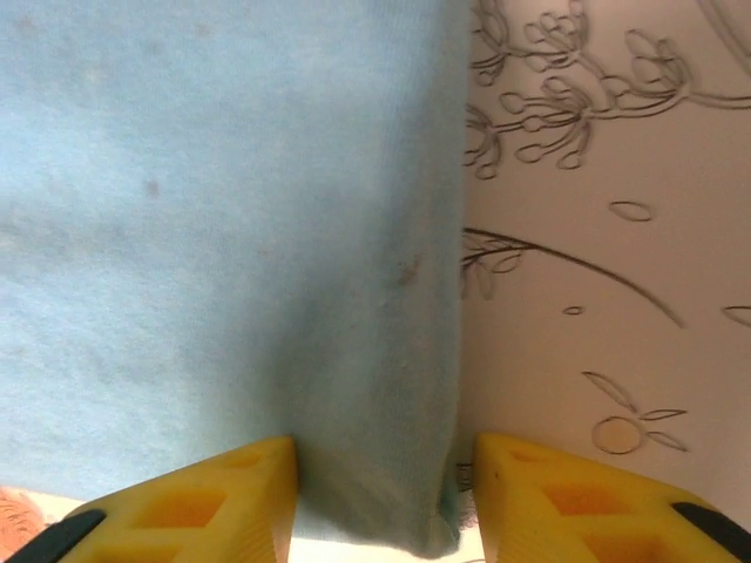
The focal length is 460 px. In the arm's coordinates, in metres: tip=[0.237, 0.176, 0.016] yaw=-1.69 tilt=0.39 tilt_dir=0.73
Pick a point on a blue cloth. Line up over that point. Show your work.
Blue cloth: pixel (230, 192)
Spot straight below the gripper: (384, 455)
Offset right in the image ≈ -0.033 m
Offset up in the image ≈ 0.054 m
Image right, in the arm's axes = (cos(yaw), sin(yaw)) = (cos(-1.69), sin(-1.69)) = (-0.119, -0.993)
Image up, in the arm's axes = (-sin(yaw), cos(yaw)) = (0.993, -0.119)
Move = offset right × image right + offset up × image up = -0.033 × (-0.119, -0.993) + 0.054 × (0.993, -0.119) = (0.058, 0.026) m
New position = tip + move = (0.237, 0.176) + (0.058, 0.026) = (0.295, 0.202) m
Distance to move = √(0.058² + 0.026²) = 0.064 m
Lined up already (within 0.02 m)? 0.064 ≥ 0.02, so no
